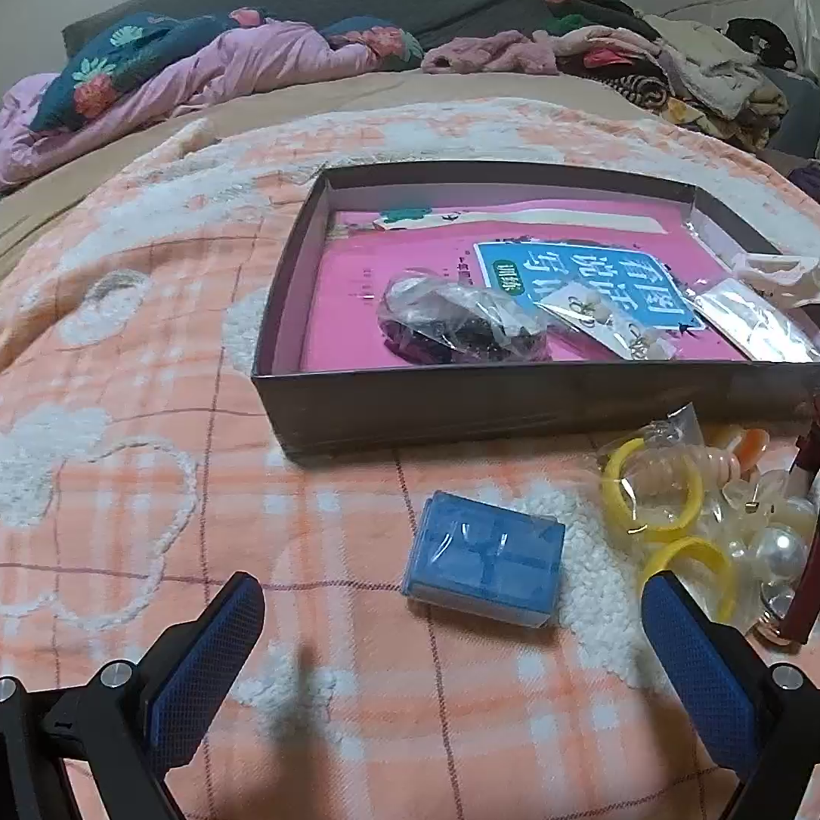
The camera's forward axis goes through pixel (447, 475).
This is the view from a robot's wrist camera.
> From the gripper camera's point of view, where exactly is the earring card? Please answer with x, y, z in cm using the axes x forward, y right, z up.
(20.5, 7.6, 5.9)
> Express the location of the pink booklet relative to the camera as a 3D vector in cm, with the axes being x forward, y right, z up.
(23.0, -5.4, 7.7)
